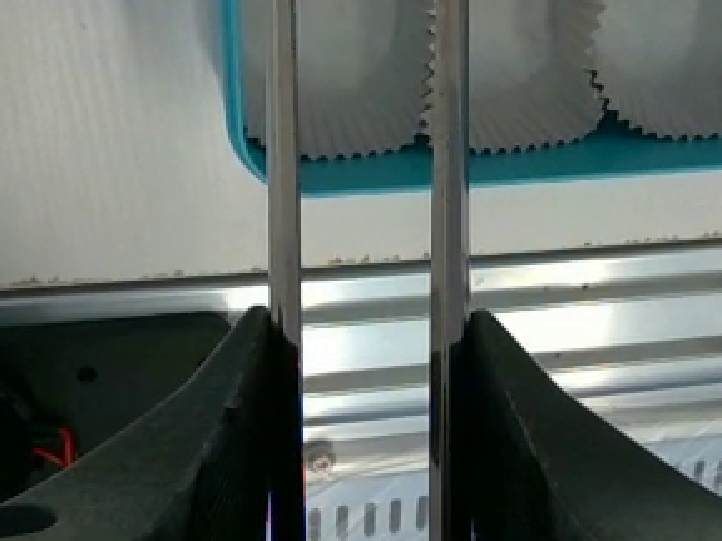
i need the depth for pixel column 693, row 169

11.7 inches.

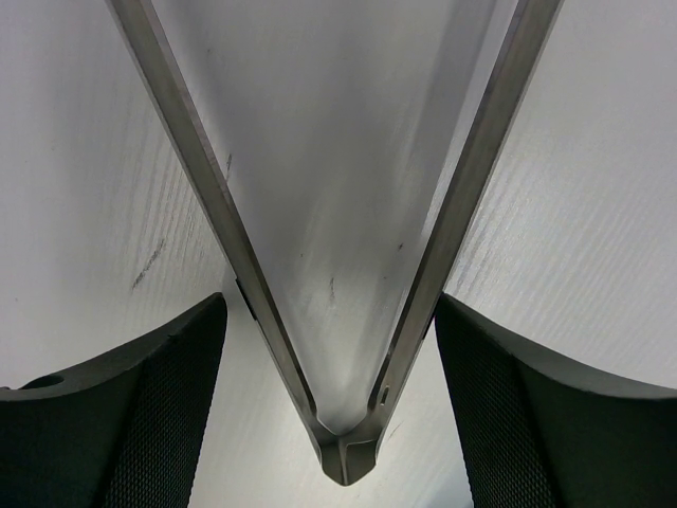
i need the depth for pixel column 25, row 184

5.1 inches.

